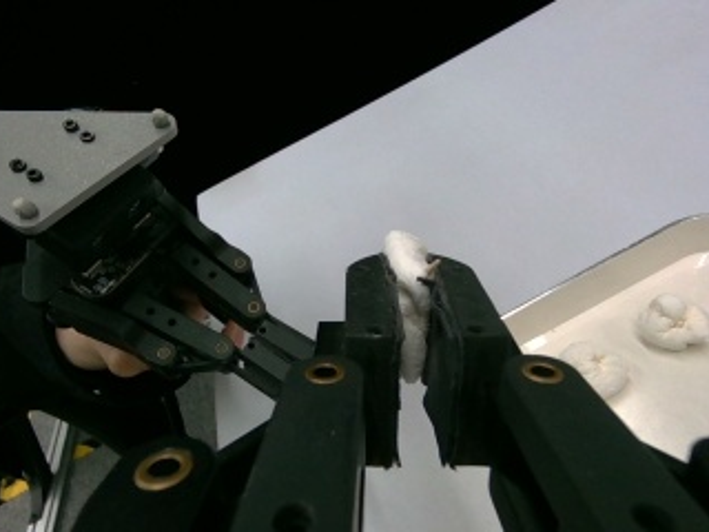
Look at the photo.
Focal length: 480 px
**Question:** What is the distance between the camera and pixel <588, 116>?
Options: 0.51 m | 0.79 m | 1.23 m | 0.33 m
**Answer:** 0.33 m

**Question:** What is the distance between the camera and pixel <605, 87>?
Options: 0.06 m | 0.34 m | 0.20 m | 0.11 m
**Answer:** 0.34 m

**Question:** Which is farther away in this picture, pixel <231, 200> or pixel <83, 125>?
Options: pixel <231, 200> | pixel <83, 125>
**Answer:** pixel <231, 200>

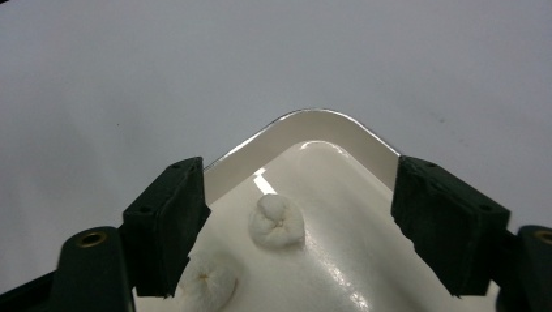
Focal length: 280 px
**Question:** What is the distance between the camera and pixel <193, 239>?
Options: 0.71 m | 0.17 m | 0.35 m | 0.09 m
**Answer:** 0.09 m

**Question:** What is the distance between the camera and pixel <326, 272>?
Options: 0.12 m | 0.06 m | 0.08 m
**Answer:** 0.12 m

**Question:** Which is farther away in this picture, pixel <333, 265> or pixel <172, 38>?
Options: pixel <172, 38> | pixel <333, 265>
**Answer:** pixel <172, 38>

